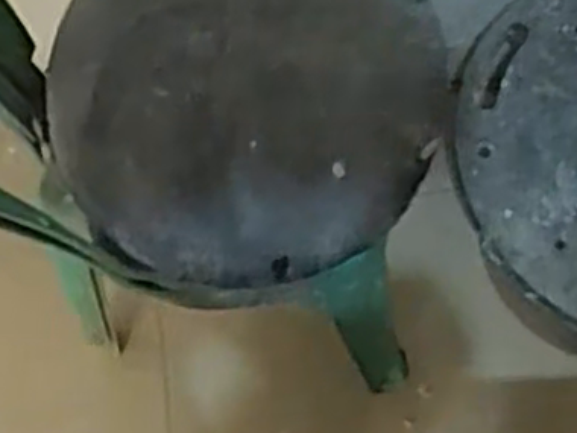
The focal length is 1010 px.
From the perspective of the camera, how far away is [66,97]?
1.00m

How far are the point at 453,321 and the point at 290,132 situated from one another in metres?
0.59

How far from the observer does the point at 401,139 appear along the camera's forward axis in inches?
36.23

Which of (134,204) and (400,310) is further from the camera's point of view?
(400,310)

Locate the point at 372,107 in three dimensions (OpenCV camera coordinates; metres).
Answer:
(0.078, -0.102, 0.934)

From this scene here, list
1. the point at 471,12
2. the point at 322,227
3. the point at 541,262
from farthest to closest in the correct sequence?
1. the point at 471,12
2. the point at 541,262
3. the point at 322,227

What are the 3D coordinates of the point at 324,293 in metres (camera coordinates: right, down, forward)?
(0.038, 0.081, 1.069)

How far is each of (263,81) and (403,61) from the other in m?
0.14

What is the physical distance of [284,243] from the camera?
0.92 m

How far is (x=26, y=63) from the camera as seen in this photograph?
3.483ft

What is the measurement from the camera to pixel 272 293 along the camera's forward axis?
1.06m

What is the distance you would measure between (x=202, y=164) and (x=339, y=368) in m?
0.57

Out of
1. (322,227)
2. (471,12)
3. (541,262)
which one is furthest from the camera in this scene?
(471,12)

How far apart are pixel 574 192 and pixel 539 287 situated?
0.12 meters

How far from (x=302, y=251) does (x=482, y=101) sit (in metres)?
0.40

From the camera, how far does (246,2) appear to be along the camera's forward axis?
0.99 metres

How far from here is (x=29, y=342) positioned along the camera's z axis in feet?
4.90

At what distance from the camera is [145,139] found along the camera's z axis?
0.95 m

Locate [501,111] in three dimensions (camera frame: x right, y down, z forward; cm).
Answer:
(25.7, -12.6, 119.6)

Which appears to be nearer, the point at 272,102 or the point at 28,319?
the point at 272,102

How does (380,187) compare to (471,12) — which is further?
(471,12)

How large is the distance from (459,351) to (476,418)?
9.6 centimetres

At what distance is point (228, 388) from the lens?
1.45 metres
